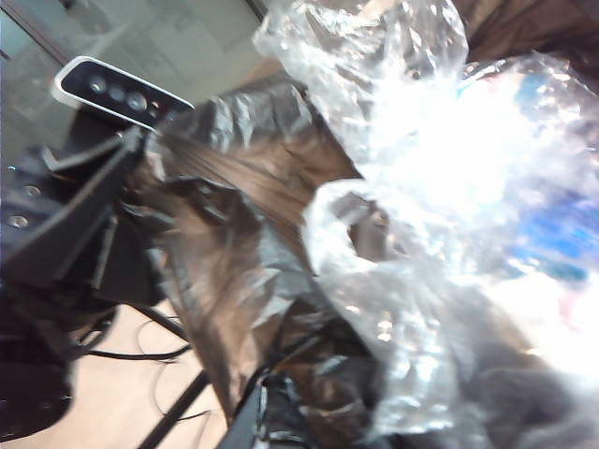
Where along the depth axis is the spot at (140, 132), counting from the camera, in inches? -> around 5.8 in
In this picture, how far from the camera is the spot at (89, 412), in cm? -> around 180.9 cm
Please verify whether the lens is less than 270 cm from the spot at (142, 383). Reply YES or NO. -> YES
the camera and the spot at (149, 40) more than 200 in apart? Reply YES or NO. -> NO
